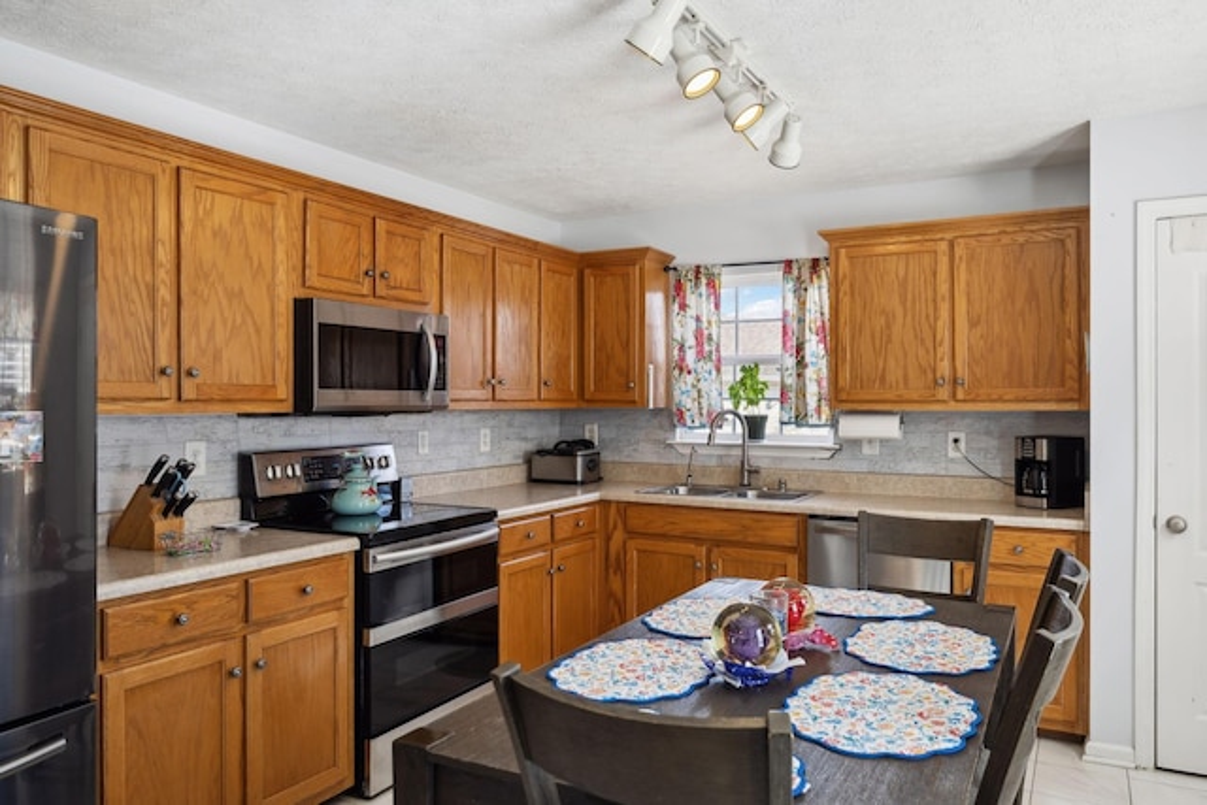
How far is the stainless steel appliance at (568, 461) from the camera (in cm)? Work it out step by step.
Opposite edges: (528, 462), (601, 460)
Real span ≈ 40.5 cm
Apparent span = √((601 − 528)² + (462 − 460)²) = 73 px
Focal length ≈ 840 px
Distance from the camera = focal length × real span ÷ apparent span = 840 × 40.5 ÷ 73 = 466.0 cm
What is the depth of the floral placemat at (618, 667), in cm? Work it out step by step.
Opposite edges: (547, 671), (711, 671)
Real span ≈ 31.2 cm
Apparent span = 711 − 547 = 164 px
Distance from the camera = focal length × real span ÷ apparent span = 840 × 31.2 ÷ 164 = 159.8 cm
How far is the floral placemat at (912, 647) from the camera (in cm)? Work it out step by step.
Opposite edges: (843, 647), (997, 647)
Real span ≈ 32.6 cm
Apparent span = 997 − 843 = 154 px
Distance from the camera = focal length × real span ÷ apparent span = 840 × 32.6 ÷ 154 = 177.8 cm
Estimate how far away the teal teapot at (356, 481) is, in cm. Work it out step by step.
Opposite edges: (356, 453), (356, 516)
Real span ≈ 24.0 cm
Apparent span = 516 − 453 = 63 px
Distance from the camera = focal length × real span ÷ apparent span = 840 × 24.0 ÷ 63 = 320.0 cm
